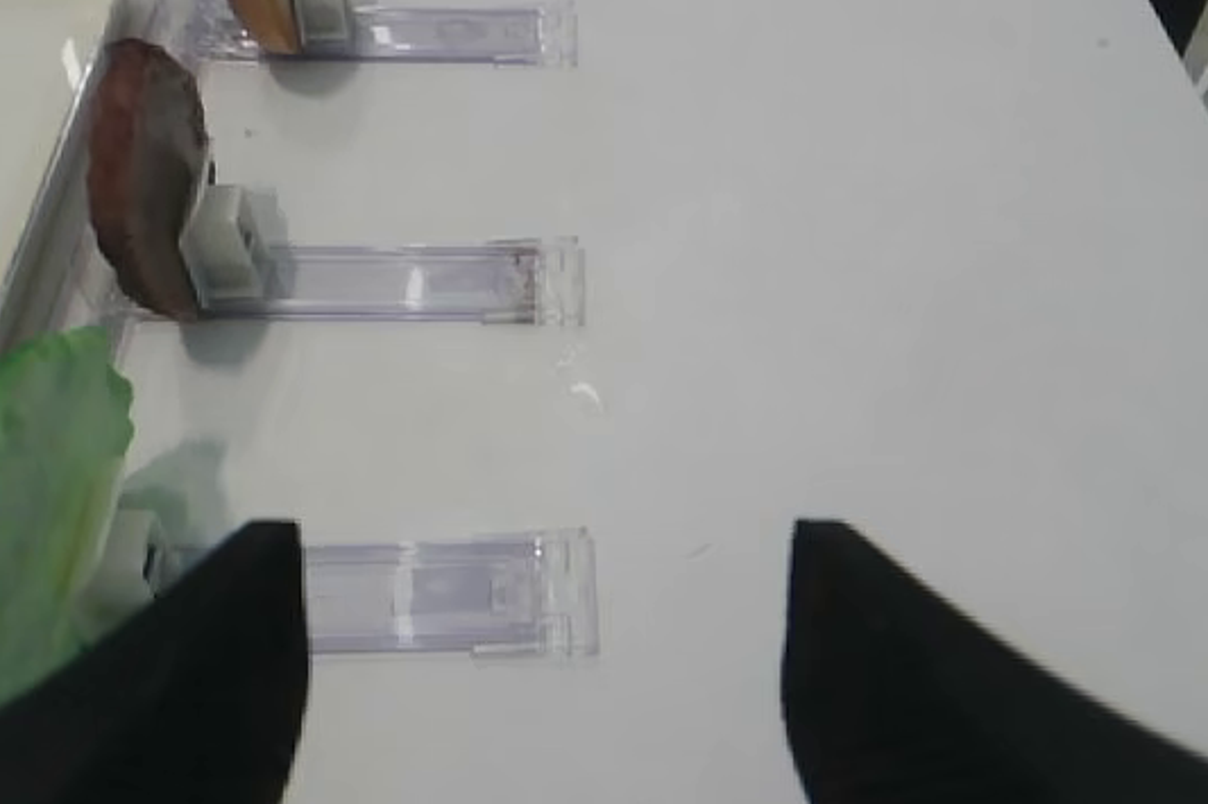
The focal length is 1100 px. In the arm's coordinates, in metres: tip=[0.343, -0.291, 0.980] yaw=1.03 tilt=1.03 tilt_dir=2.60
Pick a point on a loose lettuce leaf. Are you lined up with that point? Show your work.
Loose lettuce leaf: pixel (32, 490)
Going straight down, the gripper lands: below the image
Error right in the image ≈ -0.125 m
Error up in the image ≈ 0.085 m
Image right, in the arm's axes = (cos(yaw), sin(yaw)) = (cos(1.03), sin(1.03)) = (0.515, 0.857)
Image up, in the arm's axes = (-sin(yaw), cos(yaw)) = (-0.857, 0.515)
Move = error right * image right + error up * image up = -0.125 * (0.515, 0.857) + 0.085 * (-0.857, 0.515) = (-0.137, -0.063) m
New position = tip + move = (0.343, -0.291) + (-0.137, -0.063) = (0.206, -0.354) m
Length of the move = sqrt((-0.137)^2 + (-0.063)^2) = 0.151 m
Lined up (within 0.02 m)? 0.151 >= 0.02, so no
